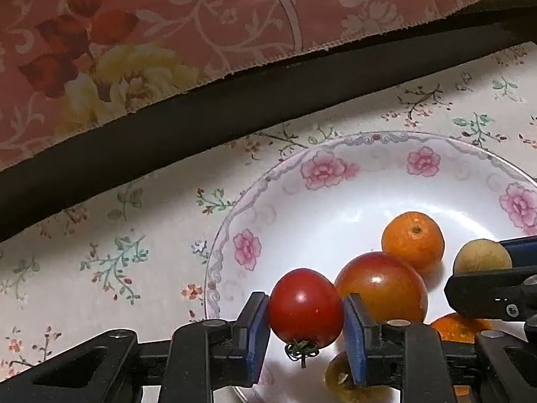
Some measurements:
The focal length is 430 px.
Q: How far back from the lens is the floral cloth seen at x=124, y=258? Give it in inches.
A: About 9.2 in
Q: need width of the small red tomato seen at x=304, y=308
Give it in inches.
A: About 1.0 in
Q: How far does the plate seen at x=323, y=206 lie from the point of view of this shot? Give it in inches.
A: About 9.2 in
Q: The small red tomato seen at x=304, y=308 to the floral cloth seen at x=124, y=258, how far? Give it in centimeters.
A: About 14.6 cm
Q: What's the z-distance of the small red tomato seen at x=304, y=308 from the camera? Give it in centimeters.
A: About 13.5 cm
